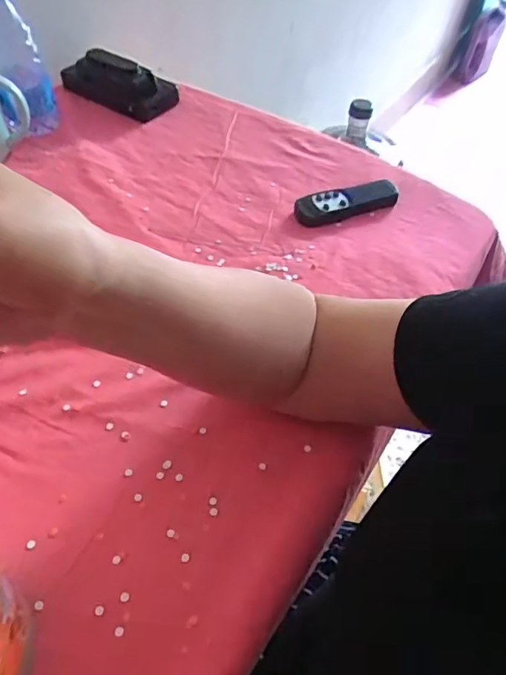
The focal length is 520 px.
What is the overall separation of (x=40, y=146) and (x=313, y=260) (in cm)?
36.2

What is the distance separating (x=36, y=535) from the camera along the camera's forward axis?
1.131 ft

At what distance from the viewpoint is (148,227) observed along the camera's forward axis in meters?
0.53

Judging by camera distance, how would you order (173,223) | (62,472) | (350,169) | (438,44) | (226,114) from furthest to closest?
(438,44) > (226,114) > (350,169) > (173,223) > (62,472)

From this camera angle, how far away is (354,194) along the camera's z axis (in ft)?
1.85

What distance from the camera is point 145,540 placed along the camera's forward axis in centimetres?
34.3

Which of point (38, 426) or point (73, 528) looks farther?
point (38, 426)

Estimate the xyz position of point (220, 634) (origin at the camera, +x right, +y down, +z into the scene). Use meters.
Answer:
(-0.019, 0.179, 0.313)

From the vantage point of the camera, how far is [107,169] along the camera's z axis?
1.923 feet

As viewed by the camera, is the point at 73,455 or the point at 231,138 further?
the point at 231,138

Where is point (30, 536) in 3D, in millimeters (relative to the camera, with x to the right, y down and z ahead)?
(-148, 132, 344)

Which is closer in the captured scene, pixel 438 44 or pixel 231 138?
pixel 231 138

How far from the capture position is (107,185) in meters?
0.57

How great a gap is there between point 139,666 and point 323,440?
0.617 feet

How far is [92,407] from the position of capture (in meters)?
0.40

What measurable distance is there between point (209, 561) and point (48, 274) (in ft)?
0.77

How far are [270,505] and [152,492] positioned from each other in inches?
3.27

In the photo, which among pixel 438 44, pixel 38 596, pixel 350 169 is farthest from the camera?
pixel 438 44

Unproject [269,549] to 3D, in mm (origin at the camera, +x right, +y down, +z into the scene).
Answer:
(11, 140, 343)

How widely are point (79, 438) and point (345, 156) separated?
1.483 ft

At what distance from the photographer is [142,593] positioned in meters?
0.32

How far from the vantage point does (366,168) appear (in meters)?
0.62

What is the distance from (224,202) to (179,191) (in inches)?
2.14
